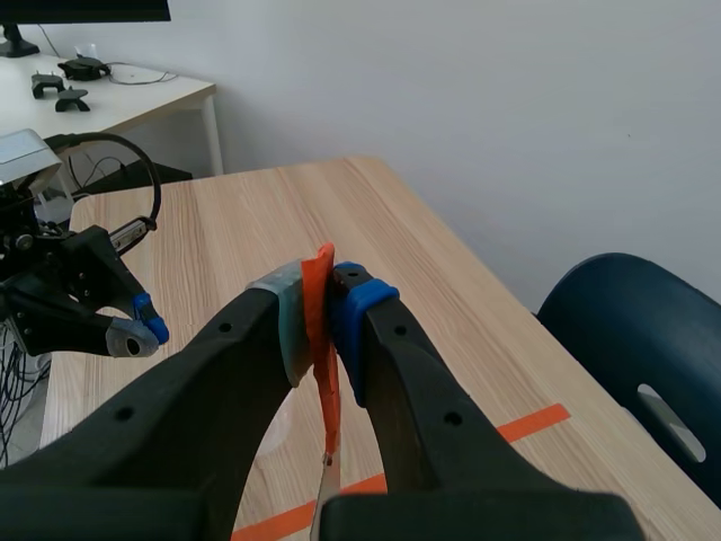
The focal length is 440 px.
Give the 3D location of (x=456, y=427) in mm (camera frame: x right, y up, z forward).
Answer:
(13, -23, 64)

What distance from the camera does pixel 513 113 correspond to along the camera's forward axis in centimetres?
96.9

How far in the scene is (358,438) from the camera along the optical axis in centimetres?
46.2

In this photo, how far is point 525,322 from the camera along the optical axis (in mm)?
606

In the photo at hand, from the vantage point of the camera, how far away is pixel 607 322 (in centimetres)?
59.4

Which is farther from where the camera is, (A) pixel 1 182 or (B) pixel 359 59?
(B) pixel 359 59

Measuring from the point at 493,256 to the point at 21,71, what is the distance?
1.434 metres

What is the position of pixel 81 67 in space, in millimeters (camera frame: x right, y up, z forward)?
(-784, 552, 1192)

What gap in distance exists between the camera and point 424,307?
2.038 ft

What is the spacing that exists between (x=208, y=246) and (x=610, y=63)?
81.3 centimetres

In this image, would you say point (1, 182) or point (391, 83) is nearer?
point (1, 182)

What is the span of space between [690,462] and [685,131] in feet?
2.057

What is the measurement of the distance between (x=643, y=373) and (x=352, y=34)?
919 millimetres

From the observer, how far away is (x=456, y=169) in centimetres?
110.8

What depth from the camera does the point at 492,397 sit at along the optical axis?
0.509 metres

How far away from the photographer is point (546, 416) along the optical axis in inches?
19.38

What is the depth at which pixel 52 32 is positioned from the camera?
135.9 cm

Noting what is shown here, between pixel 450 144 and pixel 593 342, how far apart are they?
2.068ft

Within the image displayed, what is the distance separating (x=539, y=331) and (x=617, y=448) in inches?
6.70

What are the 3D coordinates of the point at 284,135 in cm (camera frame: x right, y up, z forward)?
(-24.2, 38.4, 127.9)

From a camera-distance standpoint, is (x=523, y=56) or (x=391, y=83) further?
(x=391, y=83)

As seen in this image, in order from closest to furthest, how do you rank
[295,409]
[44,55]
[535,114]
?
[295,409] → [535,114] → [44,55]

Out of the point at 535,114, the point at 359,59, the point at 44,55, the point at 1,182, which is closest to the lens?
the point at 1,182
